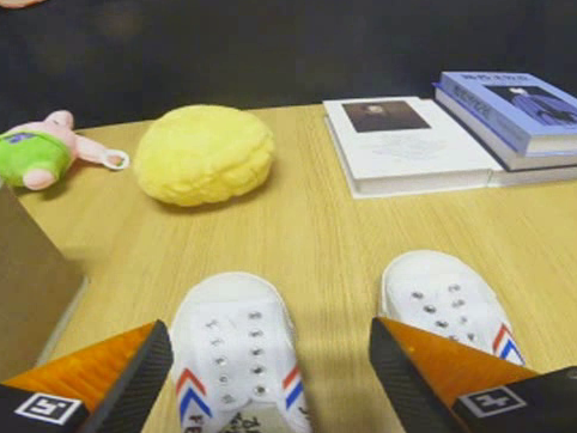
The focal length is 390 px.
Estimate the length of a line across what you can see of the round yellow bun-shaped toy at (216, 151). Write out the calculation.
Real size ≈ 15.4 cm
Edge pixels: (131, 164), (273, 143)
Apparent size = √((273 - 131)² + (164 - 143)²) = 144 px
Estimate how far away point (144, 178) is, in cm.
40.0
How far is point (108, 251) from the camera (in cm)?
38.5
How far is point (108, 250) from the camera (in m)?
0.387
